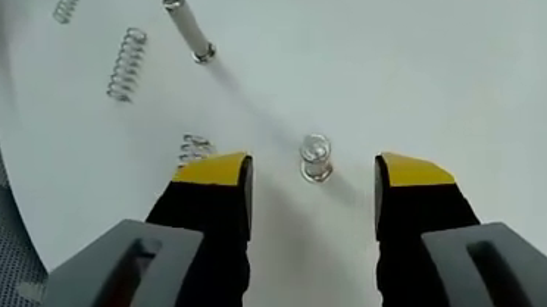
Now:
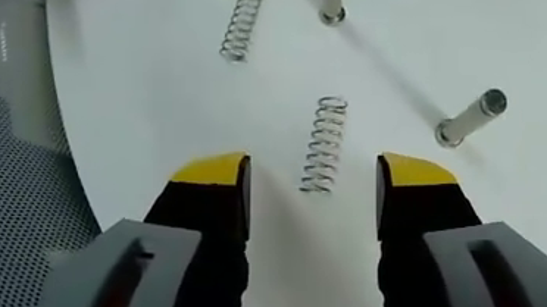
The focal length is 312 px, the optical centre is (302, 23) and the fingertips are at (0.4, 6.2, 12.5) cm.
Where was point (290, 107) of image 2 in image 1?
[163, 144]
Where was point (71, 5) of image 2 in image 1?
[5, 50]
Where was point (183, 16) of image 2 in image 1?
[83, 62]
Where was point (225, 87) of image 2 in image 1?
[115, 126]
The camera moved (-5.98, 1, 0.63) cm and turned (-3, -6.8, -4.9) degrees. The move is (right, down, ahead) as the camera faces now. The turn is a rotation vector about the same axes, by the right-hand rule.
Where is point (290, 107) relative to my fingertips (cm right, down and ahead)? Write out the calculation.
In image 1: (163, 144)
Lens distortion: too large to triangulate
Depth by eye ≈ 16.6 cm
Right of the camera = (x − centre x) × depth / focal length = (290 − 302) × 16.6 / 312 = -0.6 cm
Down from the camera = (y − centre y) × depth / focal length = (107 − 23) × 16.6 / 312 = 4.5 cm
Offset = (right, down, depth) − fingertips = (-0.6, 4.5, 16.6) − (0.4, 6.2, 12.5) = (-1.0, -1.7, 4.1) cm
Is that point where the fingertips would close? no
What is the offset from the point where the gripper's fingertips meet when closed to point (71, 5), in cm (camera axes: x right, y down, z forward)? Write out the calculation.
In image 1: (5, 50)
Lens distortion: too large to triangulate
Depth by eye ≈ 23.1 cm
Right of the camera ≈ -21.4 cm
Down from the camera ≈ -1.7 cm
Offset = (right, down, depth) − fingertips = (-21.4, -1.7, 23.1) − (0.4, 6.2, 12.5) = (-21.8, -7.9, 10.6) cm
Is that point where the fingertips would close? no
